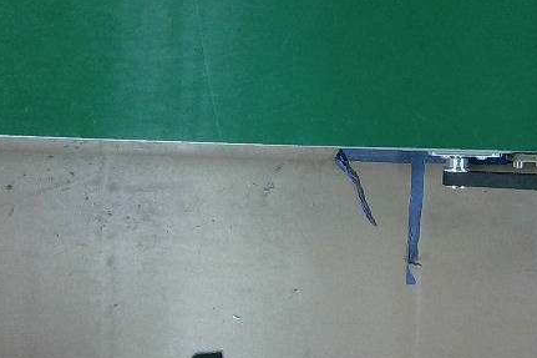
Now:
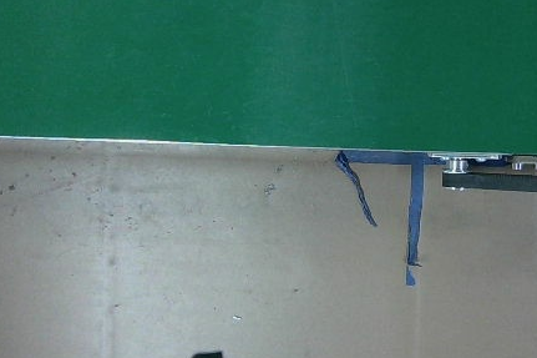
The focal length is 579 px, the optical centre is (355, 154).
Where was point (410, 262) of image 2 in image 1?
[410, 261]
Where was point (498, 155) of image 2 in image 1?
[499, 153]
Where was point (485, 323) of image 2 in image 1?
[486, 323]
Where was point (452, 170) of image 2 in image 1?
[453, 168]
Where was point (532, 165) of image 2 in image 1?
[533, 163]
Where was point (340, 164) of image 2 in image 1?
[340, 162]
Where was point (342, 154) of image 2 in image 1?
[341, 152]
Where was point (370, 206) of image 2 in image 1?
[370, 205]
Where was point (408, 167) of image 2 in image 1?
[408, 166]
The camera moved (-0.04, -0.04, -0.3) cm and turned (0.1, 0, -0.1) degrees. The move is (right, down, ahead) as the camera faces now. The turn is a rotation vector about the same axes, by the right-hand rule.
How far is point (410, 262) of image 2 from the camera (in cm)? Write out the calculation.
Match in image 1: (410, 261)
Lens distortion: small
Without the rotation = (410, 261) rotated by (-0.1, 0, 0.1) degrees = (410, 262)
Shift in x = 410 - 410 = 0 px, too small to triangulate
Depth ~ 46.7 cm
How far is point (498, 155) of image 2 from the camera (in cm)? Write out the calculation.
Match in image 1: (499, 153)
Lens distortion: small
Without the rotation = (499, 153) rotated by (-0.1, 0, 0.1) degrees = (499, 154)
Shift in x = 499 - 498 = 1 px, too small to triangulate
Depth ~ 38.8 cm
